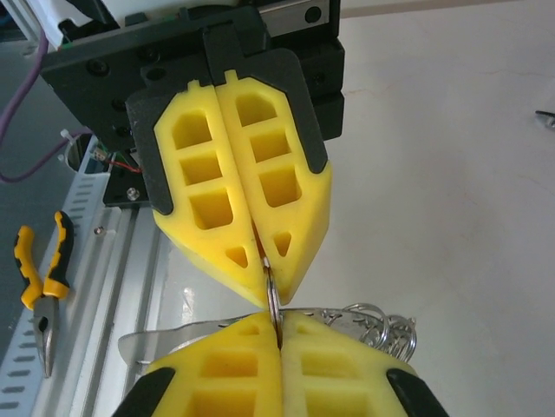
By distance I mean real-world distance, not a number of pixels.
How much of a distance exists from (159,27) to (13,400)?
30.9cm

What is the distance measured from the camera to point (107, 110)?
0.12 metres

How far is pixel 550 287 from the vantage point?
0.28 m

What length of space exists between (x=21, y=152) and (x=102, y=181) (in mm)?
133

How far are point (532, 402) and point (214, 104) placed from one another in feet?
0.96

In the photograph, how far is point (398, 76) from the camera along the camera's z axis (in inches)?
18.09

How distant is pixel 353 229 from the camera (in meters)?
0.33

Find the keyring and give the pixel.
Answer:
(271,295)

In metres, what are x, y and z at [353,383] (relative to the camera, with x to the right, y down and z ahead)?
(0.014, 0.031, 0.059)

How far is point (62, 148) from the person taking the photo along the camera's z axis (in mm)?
424

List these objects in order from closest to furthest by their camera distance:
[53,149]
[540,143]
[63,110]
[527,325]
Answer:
[527,325] → [540,143] → [53,149] → [63,110]

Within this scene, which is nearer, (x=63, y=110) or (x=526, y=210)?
(x=526, y=210)

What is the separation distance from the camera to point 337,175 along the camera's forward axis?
36.8 cm

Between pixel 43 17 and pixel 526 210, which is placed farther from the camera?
pixel 526 210

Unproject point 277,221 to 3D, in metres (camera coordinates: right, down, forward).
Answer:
(0.000, 0.003, 0.092)

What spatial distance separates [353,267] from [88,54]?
258 mm

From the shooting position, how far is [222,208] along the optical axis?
9.7cm

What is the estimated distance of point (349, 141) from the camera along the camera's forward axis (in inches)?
15.59
